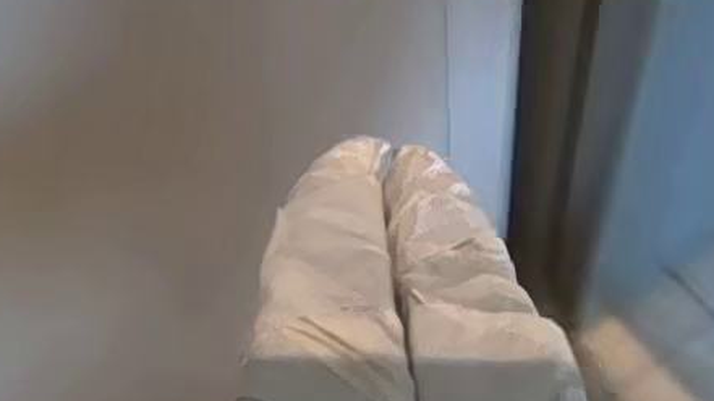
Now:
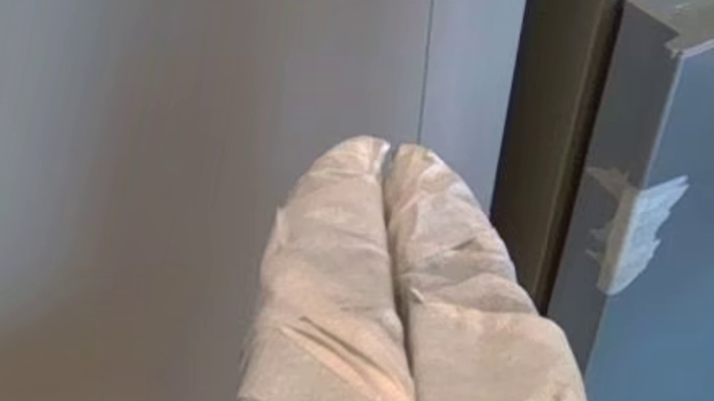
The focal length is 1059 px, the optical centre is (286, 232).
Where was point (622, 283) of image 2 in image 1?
out of view
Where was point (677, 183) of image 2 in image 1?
out of view
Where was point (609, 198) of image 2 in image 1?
out of view
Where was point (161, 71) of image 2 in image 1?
out of view
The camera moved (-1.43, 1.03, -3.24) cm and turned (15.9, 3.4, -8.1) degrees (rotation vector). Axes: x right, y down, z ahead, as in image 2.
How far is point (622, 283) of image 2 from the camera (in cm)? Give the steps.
Same point in image 1: out of view, so can't triangulate
Depth by eye ≈ 70.1 cm
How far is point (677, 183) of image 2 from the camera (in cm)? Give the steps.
Same point in image 1: out of view, so can't triangulate
Depth by eye ≈ 65.3 cm
